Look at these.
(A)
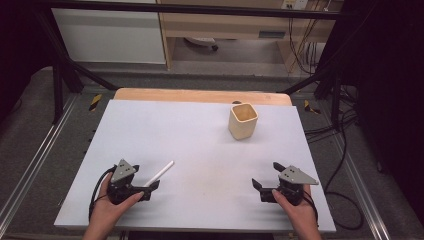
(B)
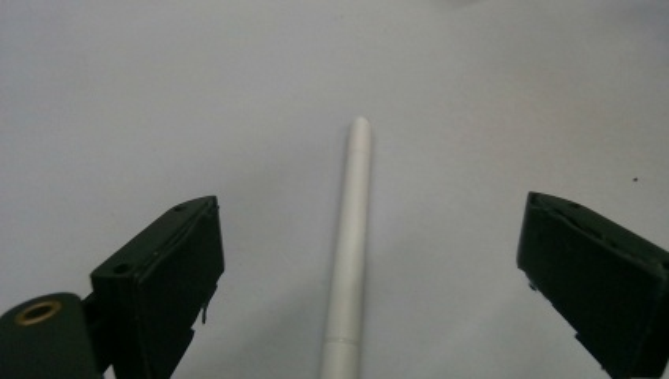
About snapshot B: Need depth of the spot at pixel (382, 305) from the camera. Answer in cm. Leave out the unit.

14.3

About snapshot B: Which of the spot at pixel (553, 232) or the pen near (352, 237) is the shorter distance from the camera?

spot at pixel (553, 232)

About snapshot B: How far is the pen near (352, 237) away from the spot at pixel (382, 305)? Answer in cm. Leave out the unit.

3.3

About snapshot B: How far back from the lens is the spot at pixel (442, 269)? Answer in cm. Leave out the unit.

15.5

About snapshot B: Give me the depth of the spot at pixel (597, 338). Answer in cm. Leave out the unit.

6.9

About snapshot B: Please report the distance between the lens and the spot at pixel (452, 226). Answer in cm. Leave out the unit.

16.9

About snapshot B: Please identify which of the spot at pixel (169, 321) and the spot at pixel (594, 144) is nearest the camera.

spot at pixel (169, 321)

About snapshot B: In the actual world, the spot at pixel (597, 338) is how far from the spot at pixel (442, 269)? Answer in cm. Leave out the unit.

8.6

